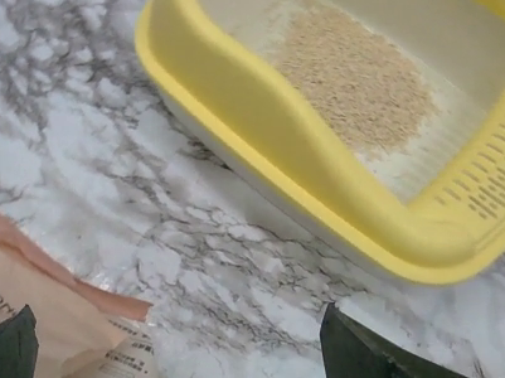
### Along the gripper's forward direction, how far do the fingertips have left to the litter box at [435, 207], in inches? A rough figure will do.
7 inches.

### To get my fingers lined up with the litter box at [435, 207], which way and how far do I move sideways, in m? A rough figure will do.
Right 0.19 meters.

